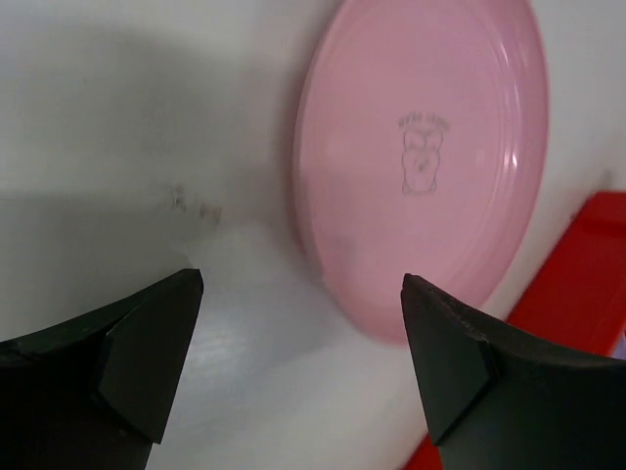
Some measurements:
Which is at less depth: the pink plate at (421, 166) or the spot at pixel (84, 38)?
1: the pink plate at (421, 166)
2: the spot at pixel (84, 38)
2
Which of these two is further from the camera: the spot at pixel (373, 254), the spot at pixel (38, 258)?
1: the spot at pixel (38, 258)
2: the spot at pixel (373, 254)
2
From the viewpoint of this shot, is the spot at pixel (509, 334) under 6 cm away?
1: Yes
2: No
2
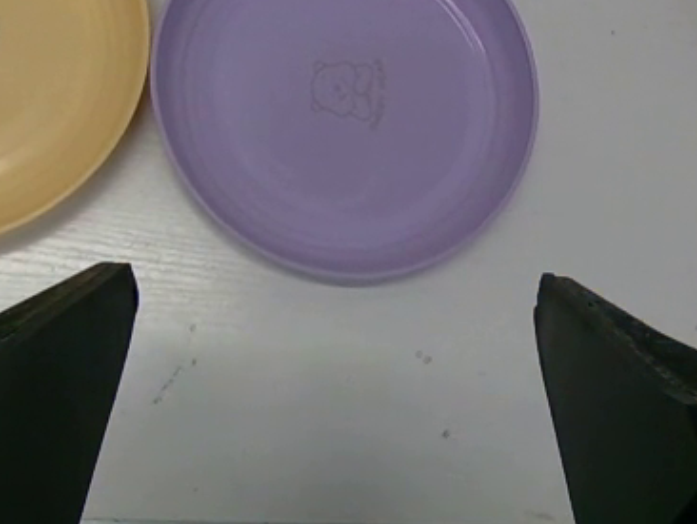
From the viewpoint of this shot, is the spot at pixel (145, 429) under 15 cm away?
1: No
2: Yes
1
